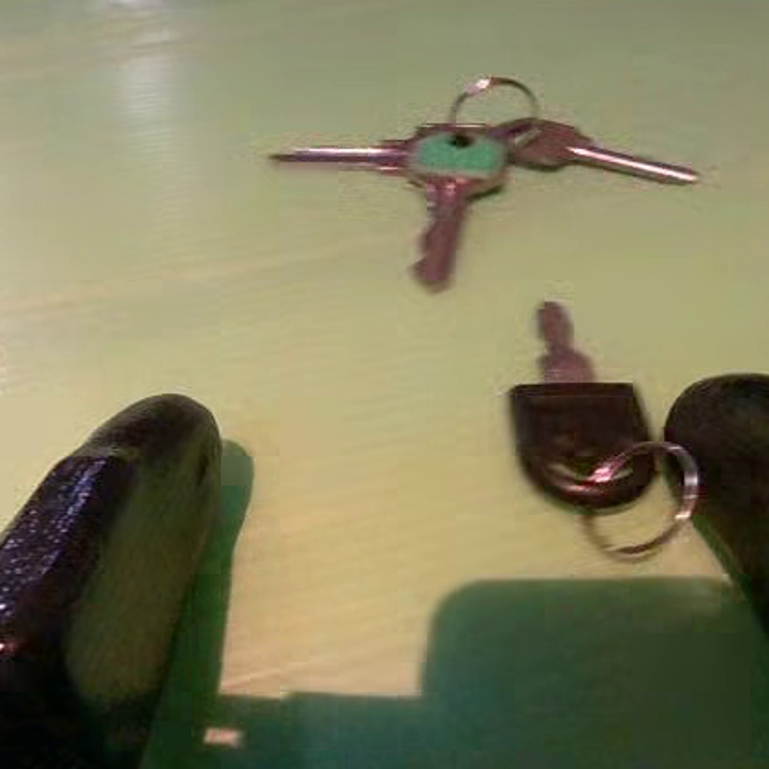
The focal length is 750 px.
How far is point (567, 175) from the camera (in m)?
0.168
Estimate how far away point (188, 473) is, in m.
0.092
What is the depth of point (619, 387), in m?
0.120
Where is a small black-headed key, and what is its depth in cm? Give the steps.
Location: (574, 422)
Edge pixels: (511, 415), (635, 396)
Span in pixels = √((635 − 511)² + (415 − 396)²) = 125 px
Actual span ≈ 2.0 cm
Depth = focal length × actual span ÷ span in pixels = 750 × 2.0 ÷ 125 = 12.0 cm
